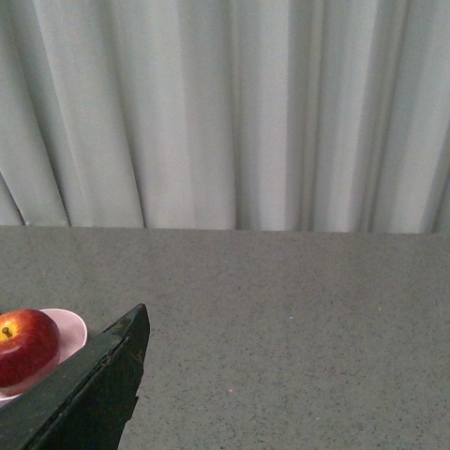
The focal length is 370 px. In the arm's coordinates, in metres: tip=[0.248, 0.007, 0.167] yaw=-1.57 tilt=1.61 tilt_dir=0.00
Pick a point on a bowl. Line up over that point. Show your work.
Bowl: at (69, 330)
Where the gripper would land: below the picture
Gap right in the picture ≈ -0.242 m
Gap up in the picture ≈ 0.253 m
Picture right, in the arm's axes = (cos(yaw), sin(yaw)) = (cos(-1.57), sin(-1.57)) = (0.001, -1.000)
Picture up, in the arm's axes = (-sin(yaw), cos(yaw)) = (1.000, 0.001)
Move = gap right * picture right + gap up * picture up = -0.242 * (0.001, -1.000) + 0.253 * (1.000, 0.001) = (0.253, 0.242) m
New position = tip + move = (0.248, 0.007) + (0.253, 0.242) = (0.501, 0.249) m
Length of the move = sqrt(0.253^2 + 0.242^2) = 0.350 m
Lined up to begin with (within 0.02 m)? 0.350 >= 0.02, so no
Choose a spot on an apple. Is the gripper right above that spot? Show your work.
Apple: at (13, 348)
Where the gripper would land: below the picture
Gap right in the picture ≈ -0.256 m
Gap up in the picture ≈ 0.186 m
Picture right, in the arm's axes = (cos(yaw), sin(yaw)) = (cos(-1.57), sin(-1.57)) = (0.001, -1.000)
Picture up, in the arm's axes = (-sin(yaw), cos(yaw)) = (1.000, 0.001)
Move = gap right * picture right + gap up * picture up = -0.256 * (0.001, -1.000) + 0.186 * (1.000, 0.001) = (0.186, 0.256) m
New position = tip + move = (0.248, 0.007) + (0.186, 0.256) = (0.434, 0.263) m
Length of the move = sqrt(0.186^2 + 0.256^2) = 0.316 m
Lined up (within 0.02 m)? 0.316 >= 0.02, so no
